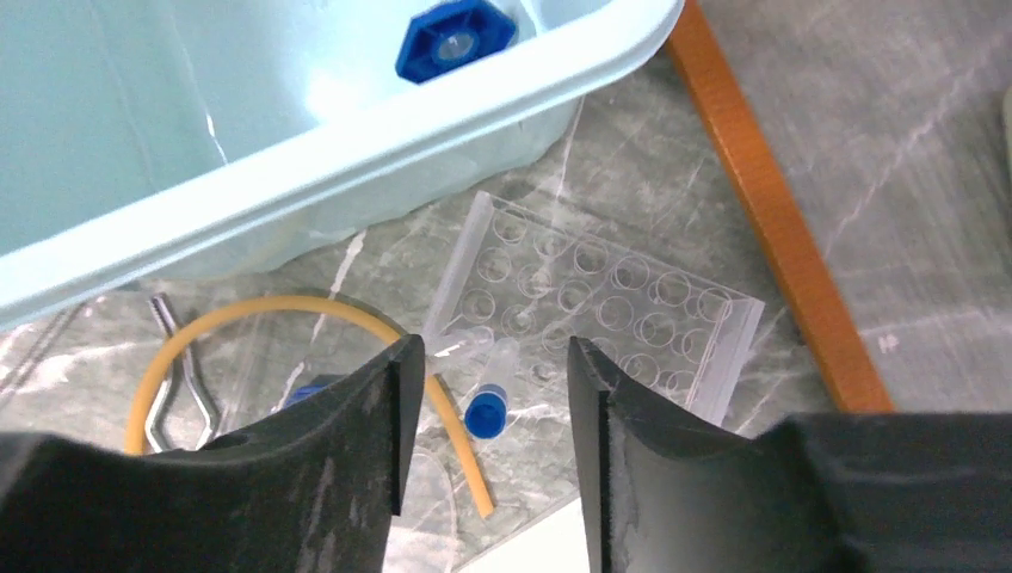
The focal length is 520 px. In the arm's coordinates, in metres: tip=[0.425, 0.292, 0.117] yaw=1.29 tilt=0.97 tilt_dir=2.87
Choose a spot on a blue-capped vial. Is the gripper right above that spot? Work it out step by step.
Blue-capped vial: pixel (491, 400)
Going straight down, the gripper lands at: (509, 343)
Gap right in the picture: about -0.002 m
Gap up in the picture: about -0.017 m
Picture right, in the arm's axes = (cos(yaw), sin(yaw)) = (cos(1.29), sin(1.29)) = (0.277, 0.961)
Picture up, in the arm's axes = (-sin(yaw), cos(yaw)) = (-0.961, 0.277)
Move = gap right * picture right + gap up * picture up = -0.002 * (0.277, 0.961) + (-0.017) * (-0.961, 0.277) = (0.016, -0.007) m
Target = tip + move = (0.425, 0.292) + (0.016, -0.007) = (0.441, 0.285) m
Distance to move = sqrt(0.016^2 + (-0.007)^2) = 0.017 m
Lined up (within 0.02 m)? 0.017 < 0.02, so yes
